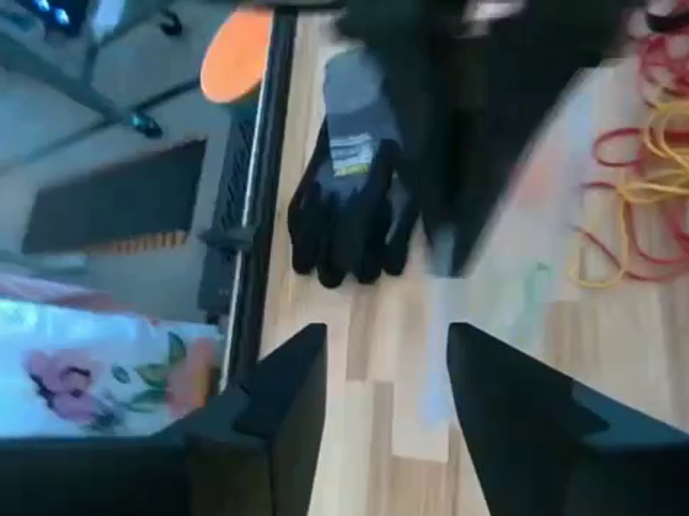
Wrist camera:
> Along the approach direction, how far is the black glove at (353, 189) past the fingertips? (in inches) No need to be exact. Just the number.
12
